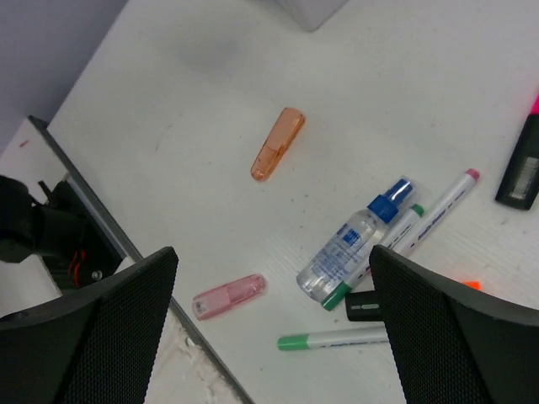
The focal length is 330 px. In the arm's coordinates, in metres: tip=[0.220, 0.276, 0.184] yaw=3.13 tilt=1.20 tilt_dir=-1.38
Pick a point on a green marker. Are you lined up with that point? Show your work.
Green marker: at (396, 233)
Where the gripper would land if lowered vertically: (358, 272)
Offset right in the picture: about 0.034 m
Offset up in the picture: about 0.031 m
Picture right, in the arm's axes = (cos(yaw), sin(yaw)) = (cos(3.13), sin(3.13)) = (-1.000, 0.012)
Picture up, in the arm's axes = (-sin(yaw), cos(yaw)) = (-0.012, -1.000)
Move = offset right * picture right + offset up * picture up = 0.034 * (-1.000, 0.012) + 0.031 * (-0.012, -1.000) = (-0.034, -0.031) m
New position = tip + move = (0.220, 0.276) + (-0.034, -0.031) = (0.186, 0.245) m
Distance to move = sqrt((-0.034)^2 + (-0.031)^2) = 0.046 m
Lined up (within 0.02 m)? 0.046 >= 0.02, so no
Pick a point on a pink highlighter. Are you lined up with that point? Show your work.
Pink highlighter: at (217, 300)
Where the gripper would land if lowered vertically: (358, 272)
Offset right in the picture: about -0.147 m
Offset up in the picture: about -0.025 m
Picture right, in the arm's axes = (cos(yaw), sin(yaw)) = (cos(3.13), sin(3.13)) = (-1.000, 0.012)
Picture up, in the arm's axes = (-sin(yaw), cos(yaw)) = (-0.012, -1.000)
Move = offset right * picture right + offset up * picture up = -0.147 * (-1.000, 0.012) + (-0.025) * (-0.012, -1.000) = (0.147, 0.023) m
New position = tip + move = (0.220, 0.276) + (0.147, 0.023) = (0.367, 0.299) m
Distance to move = sqrt(0.147^2 + 0.023^2) = 0.149 m
Lined up (within 0.02 m)? 0.149 >= 0.02, so no
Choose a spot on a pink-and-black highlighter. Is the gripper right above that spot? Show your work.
Pink-and-black highlighter: at (519, 187)
Where the gripper would land if lowered vertically: (358, 272)
Offset right in the picture: about 0.126 m
Offset up in the picture: about 0.058 m
Picture right, in the arm's axes = (cos(yaw), sin(yaw)) = (cos(3.13), sin(3.13)) = (-1.000, 0.012)
Picture up, in the arm's axes = (-sin(yaw), cos(yaw)) = (-0.012, -1.000)
Move = offset right * picture right + offset up * picture up = 0.126 * (-1.000, 0.012) + 0.058 * (-0.012, -1.000) = (-0.127, -0.056) m
New position = tip + move = (0.220, 0.276) + (-0.127, -0.056) = (0.093, 0.220) m
Distance to move = sqrt((-0.127)^2 + (-0.056)^2) = 0.139 m
Lined up (within 0.02 m)? 0.139 >= 0.02, so no
